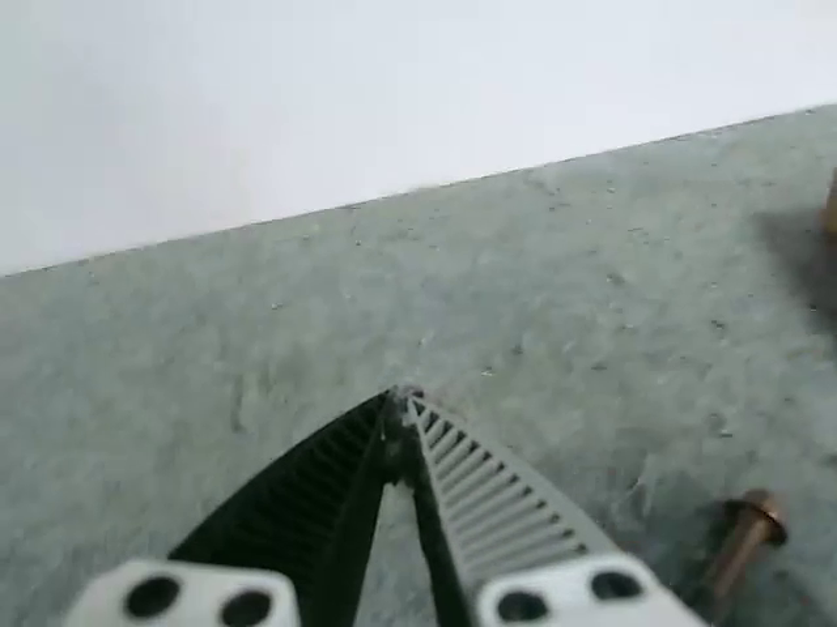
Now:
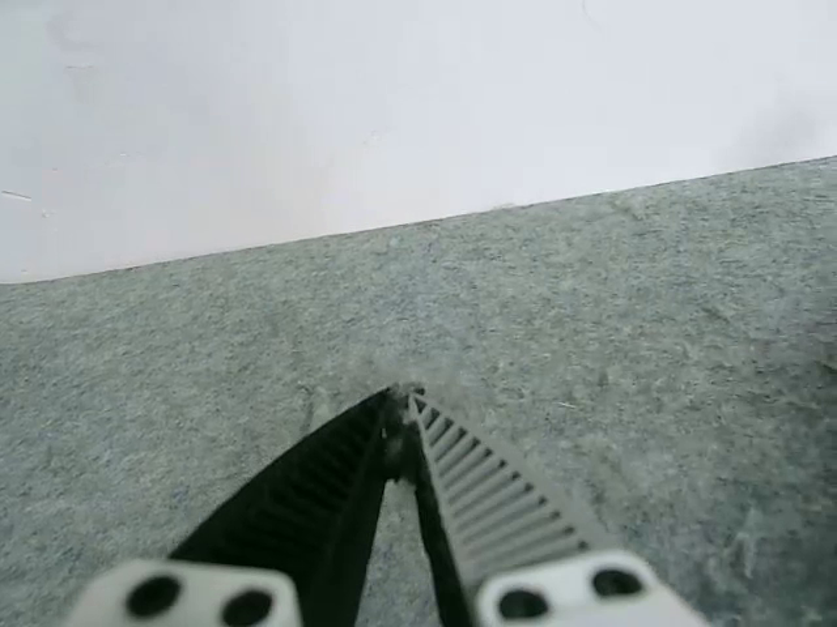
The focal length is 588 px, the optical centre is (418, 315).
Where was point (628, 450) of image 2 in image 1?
[541, 410]
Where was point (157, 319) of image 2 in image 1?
[77, 317]
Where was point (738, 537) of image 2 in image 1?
[639, 482]
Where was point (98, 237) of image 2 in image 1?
[8, 236]
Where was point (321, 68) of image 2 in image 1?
[230, 54]
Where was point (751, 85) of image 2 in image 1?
[647, 62]
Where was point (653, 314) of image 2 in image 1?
[563, 283]
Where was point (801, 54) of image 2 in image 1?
[692, 30]
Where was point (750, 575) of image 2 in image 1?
[647, 515]
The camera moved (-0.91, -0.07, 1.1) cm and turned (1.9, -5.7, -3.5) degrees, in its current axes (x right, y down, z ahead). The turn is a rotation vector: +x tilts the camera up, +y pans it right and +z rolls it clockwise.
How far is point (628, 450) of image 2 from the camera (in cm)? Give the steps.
Same point in image 1: (541, 410)
Lens distortion: small
Corrected for the turn = (541, 410) rotated by (-1.9, 5.7, 3.5) degrees = (598, 442)
Disparity in x = 598 - 628 = -30 px
Pixels from centre = 598 - 418 = 180 px
Depth = (focal length · move right - pixels from centre · move ahead) / disparity = (588 · (-0.91) - 180 · 1.1) / (-30) = (-535.08 - 198) / (-30) = -733.08 / (-30) = 24.4 cm
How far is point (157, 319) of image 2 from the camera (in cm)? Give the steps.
Same point in image 1: (77, 317)
Lens distortion: small
Corrected for the turn = (77, 317) rotated by (-1.9, 5.7, 3.5) degrees = (151, 318)
Disparity in x = 151 - 157 = -6 px, too small to triangulate
Depth by eye ≈ 39.4 cm
